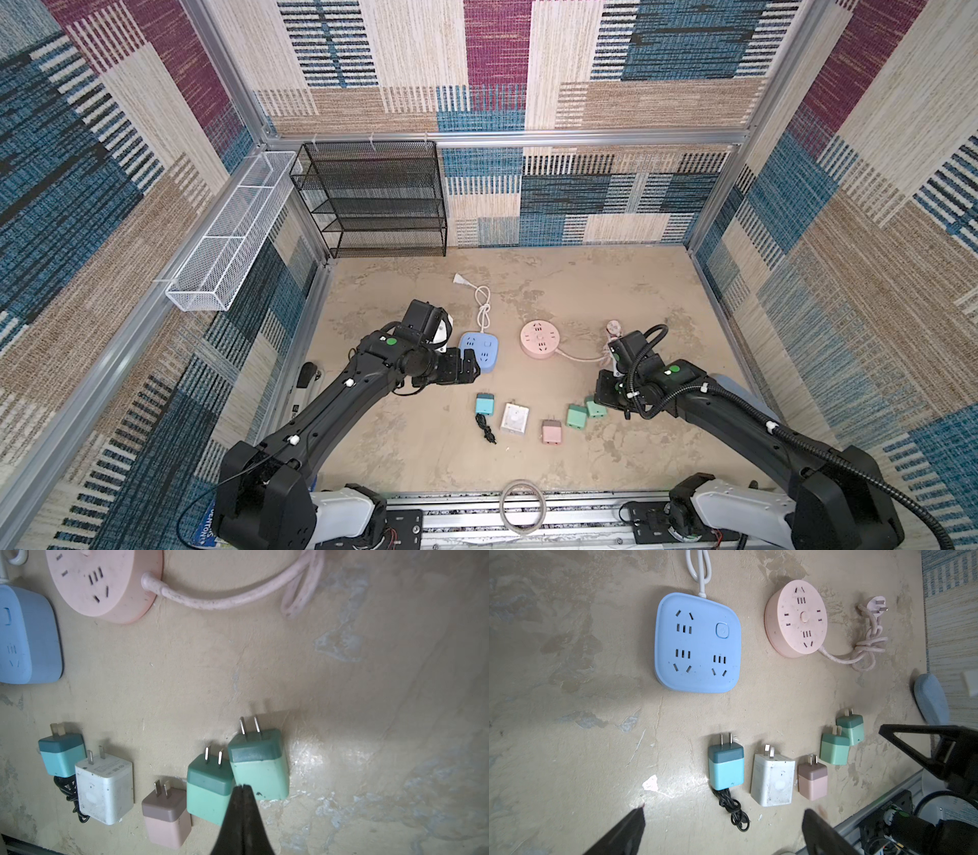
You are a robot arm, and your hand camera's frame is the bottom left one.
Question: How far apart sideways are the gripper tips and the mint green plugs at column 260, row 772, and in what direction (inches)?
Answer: right by 0.5 in

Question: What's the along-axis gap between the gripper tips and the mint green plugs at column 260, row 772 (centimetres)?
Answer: 2.7 cm

